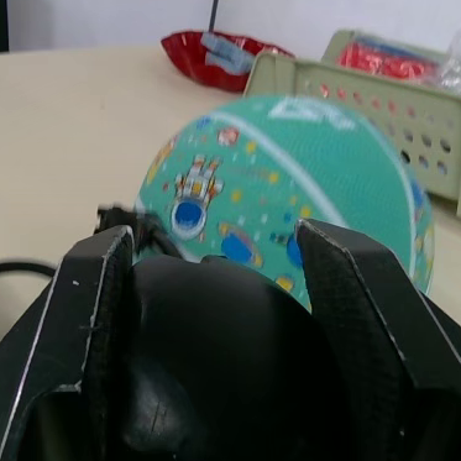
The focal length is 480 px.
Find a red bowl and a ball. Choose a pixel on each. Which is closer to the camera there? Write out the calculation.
Red bowl: pixel (184, 50), depth ≈ 79.7 cm
Ball: pixel (267, 163), depth ≈ 22.2 cm
Comparison: 22.2 < 79.7
Closer: ball
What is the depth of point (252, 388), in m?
0.067
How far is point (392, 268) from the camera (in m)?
0.070
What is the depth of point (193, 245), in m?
0.227
